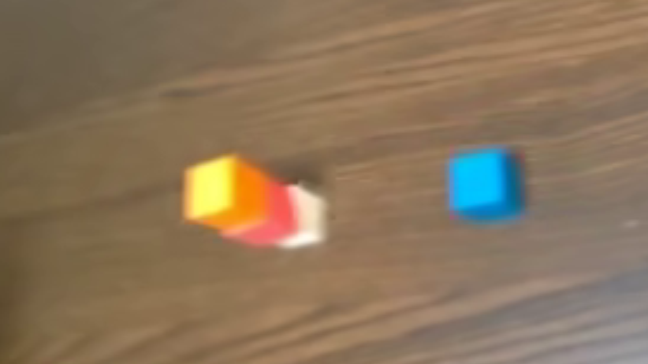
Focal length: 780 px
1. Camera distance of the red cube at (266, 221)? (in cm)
About 40.0 centimetres
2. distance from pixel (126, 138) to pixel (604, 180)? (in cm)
About 33.8 centimetres
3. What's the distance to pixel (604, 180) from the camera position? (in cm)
About 35.2 centimetres
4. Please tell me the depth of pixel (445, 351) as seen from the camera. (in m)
About 0.374 metres
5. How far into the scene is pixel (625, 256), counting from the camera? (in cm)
About 33.6 centimetres
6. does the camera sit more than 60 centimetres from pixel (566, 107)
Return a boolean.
False
